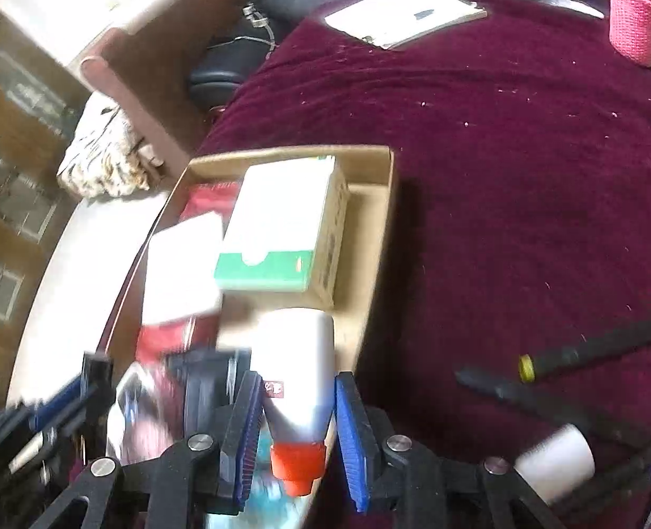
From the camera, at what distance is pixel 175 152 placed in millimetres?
1249

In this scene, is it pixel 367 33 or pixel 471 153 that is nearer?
pixel 471 153

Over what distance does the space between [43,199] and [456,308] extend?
315.2 centimetres

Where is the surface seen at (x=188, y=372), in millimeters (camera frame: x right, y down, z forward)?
(-85, 66, 180)

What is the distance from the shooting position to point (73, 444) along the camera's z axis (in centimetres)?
11.0

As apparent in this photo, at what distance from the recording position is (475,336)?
18.0 centimetres

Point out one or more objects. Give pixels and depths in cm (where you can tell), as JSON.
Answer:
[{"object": "white bottle", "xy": [557, 458]}, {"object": "orange cap", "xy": [298, 464], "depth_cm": 9.8}]

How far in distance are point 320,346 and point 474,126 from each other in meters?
0.24

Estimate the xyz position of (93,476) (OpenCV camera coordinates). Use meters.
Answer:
(-0.056, 0.051, 0.051)

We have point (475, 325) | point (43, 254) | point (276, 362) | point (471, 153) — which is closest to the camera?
point (276, 362)

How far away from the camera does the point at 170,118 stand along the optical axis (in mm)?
1100

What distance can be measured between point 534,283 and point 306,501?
188 mm

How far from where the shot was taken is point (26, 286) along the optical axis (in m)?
1.88

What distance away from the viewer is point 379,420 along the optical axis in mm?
90

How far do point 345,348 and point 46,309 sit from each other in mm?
2642

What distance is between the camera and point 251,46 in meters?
1.06

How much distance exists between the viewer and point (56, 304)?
5.650 ft

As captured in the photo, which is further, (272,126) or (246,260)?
(272,126)
